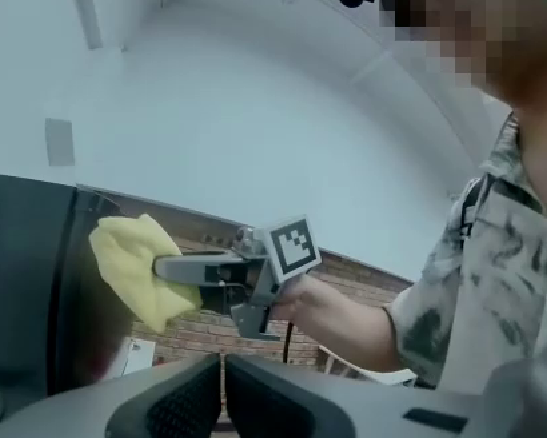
viewer distance to the point at (184,164) = 100.8 cm
the point at (374,303) distance to camera = 181.7 cm
camera range gap the point at (384,150) over the point at (174,347) = 105.9 cm
more distant: the point at (99,417) or the point at (66,361) = The point at (66,361)
depth reading for the point at (118,74) = 89.0 cm
point-to-point distance the point at (384,150)–the point at (374,303) = 148.8 cm
the point at (118,74) / the point at (66,361) distance = 149.8 cm
